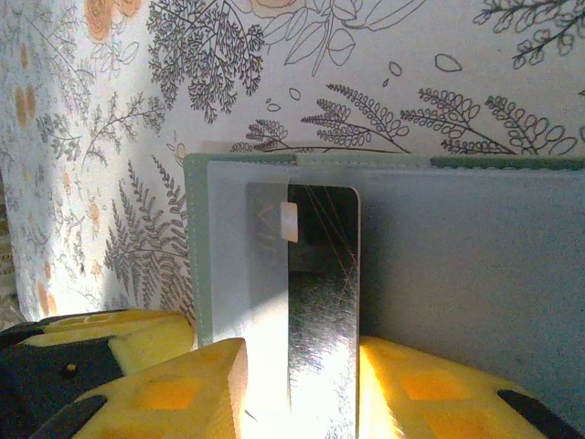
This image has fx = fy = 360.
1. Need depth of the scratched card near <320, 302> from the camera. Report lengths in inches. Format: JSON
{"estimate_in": 4.1}
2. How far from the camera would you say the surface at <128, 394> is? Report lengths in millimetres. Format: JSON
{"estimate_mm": 64}
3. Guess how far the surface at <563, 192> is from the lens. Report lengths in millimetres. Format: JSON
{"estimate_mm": 69}
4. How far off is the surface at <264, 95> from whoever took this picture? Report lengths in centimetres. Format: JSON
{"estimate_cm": 12.3}
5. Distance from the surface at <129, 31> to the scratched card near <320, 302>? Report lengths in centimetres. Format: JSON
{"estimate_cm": 17.1}
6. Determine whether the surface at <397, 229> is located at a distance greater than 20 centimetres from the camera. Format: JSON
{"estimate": false}
